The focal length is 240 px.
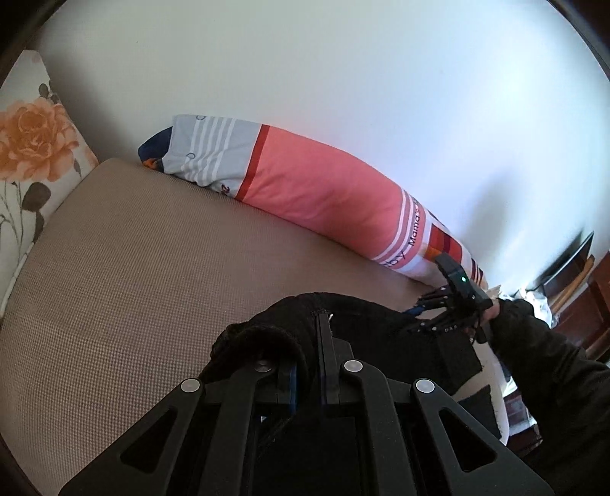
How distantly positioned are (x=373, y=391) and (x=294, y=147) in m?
0.33

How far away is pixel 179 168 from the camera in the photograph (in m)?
0.28

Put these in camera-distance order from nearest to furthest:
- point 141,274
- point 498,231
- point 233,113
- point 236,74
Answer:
point 141,274, point 236,74, point 233,113, point 498,231

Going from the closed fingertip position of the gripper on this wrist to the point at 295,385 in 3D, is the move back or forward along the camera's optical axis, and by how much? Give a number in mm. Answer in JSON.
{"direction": "back", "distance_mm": 56}

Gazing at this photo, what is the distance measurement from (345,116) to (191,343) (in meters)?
0.38

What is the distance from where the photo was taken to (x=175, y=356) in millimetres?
175

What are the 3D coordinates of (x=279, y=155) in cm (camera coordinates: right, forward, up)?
(-3.6, 30.9, 14.3)

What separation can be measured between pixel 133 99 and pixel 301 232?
38.9cm

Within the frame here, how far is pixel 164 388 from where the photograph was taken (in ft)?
0.49

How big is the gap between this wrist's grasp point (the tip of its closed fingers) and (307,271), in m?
0.22

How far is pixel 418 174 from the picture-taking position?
16.20 inches

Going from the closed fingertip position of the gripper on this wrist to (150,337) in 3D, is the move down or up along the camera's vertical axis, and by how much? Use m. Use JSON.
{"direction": "down", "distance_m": 0.038}

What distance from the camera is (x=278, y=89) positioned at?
286 millimetres

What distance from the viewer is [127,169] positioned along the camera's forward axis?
0.26 metres

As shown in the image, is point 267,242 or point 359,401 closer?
point 359,401

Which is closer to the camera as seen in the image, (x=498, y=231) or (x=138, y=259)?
(x=138, y=259)

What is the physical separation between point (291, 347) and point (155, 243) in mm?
227

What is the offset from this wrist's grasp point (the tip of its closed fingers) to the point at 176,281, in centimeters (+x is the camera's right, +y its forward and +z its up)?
(-13.6, 9.1, 0.9)

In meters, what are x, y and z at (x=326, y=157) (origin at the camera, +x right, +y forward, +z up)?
(0.033, 0.338, 0.154)

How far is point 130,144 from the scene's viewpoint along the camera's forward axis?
295mm

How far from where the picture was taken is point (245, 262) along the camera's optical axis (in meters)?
0.29

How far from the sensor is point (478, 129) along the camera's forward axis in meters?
0.34

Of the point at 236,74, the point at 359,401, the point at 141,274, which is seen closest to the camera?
the point at 359,401

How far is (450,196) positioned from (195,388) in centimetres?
56.4

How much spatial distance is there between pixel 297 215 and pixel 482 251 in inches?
25.17

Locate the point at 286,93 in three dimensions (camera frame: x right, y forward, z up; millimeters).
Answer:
(-29, 293, 249)
